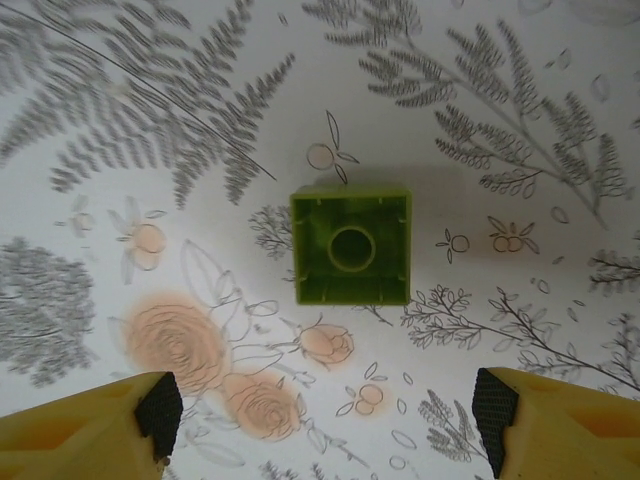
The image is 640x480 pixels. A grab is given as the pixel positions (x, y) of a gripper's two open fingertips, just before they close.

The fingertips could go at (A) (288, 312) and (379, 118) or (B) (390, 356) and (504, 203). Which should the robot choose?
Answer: A

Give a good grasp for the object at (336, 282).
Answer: [[267, 235], [442, 231]]

